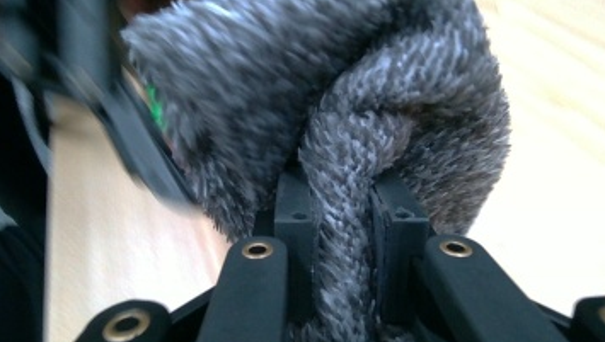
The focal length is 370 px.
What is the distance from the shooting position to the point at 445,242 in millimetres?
72

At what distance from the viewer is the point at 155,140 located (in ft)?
0.34

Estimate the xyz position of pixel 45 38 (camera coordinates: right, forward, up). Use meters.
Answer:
(-0.078, 0.111, 0.040)

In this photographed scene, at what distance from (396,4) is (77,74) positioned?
89mm

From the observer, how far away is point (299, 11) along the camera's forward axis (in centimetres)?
7.4

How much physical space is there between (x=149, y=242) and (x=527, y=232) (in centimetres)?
21.6

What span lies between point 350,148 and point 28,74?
0.10m

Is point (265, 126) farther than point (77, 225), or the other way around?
point (77, 225)

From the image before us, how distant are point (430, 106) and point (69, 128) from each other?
0.29m

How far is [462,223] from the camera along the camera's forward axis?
112 millimetres

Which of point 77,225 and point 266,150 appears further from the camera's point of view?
point 77,225

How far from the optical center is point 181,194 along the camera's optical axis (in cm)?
8.8

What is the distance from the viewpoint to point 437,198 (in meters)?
0.10

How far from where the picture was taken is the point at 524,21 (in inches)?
13.65

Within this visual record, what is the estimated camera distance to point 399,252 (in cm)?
7.5

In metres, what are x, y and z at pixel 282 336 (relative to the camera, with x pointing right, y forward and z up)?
(-0.003, 0.051, -0.022)

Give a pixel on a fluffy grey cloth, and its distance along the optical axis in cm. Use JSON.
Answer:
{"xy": [353, 104], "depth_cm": 8.1}

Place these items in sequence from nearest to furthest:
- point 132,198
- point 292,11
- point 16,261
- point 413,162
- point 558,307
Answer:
point 292,11 < point 413,162 < point 558,307 < point 132,198 < point 16,261
